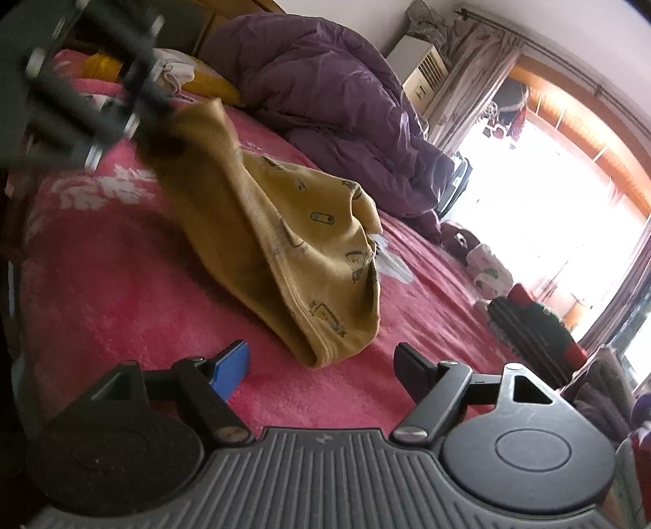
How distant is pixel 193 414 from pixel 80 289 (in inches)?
3.85

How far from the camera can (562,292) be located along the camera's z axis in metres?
2.65

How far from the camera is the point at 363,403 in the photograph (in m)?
0.18

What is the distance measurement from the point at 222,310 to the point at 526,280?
3626 mm

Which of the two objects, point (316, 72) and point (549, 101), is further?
point (549, 101)

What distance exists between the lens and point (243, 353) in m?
0.12

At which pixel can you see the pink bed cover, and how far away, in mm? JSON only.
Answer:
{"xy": [122, 293], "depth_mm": 128}

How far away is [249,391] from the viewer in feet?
0.46

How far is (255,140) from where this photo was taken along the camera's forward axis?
58.9 cm

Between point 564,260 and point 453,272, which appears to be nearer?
point 453,272

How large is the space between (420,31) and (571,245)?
271.0cm

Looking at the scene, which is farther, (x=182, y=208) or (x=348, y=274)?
(x=348, y=274)

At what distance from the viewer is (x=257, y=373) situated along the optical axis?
0.500ft

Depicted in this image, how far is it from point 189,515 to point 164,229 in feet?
0.64

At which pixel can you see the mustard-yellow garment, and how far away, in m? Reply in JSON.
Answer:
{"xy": [284, 248], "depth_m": 0.168}

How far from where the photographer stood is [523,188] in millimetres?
2785

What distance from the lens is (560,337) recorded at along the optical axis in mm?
365

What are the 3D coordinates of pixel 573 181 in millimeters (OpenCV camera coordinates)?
(2871, -1062, 2427)

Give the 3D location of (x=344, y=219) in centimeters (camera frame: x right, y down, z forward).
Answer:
(1.7, -4.0, 21.9)
